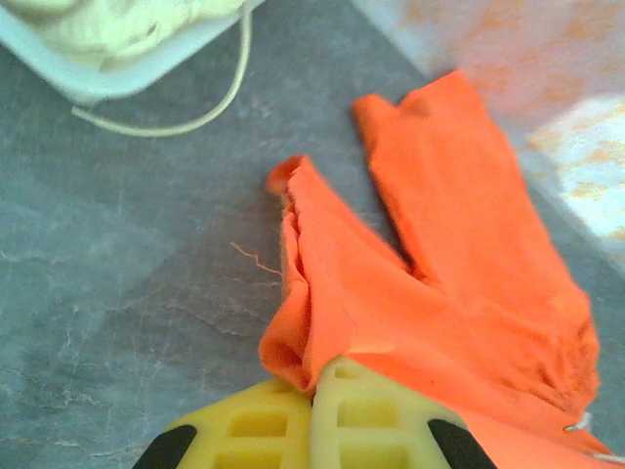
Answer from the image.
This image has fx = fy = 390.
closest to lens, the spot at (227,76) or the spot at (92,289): The spot at (92,289)
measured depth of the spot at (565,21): 44.4 centimeters
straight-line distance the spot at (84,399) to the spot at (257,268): 15.6 centimeters
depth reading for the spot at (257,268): 33.7 centimeters
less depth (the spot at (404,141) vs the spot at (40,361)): The spot at (40,361)
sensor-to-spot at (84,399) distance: 25.4 centimeters
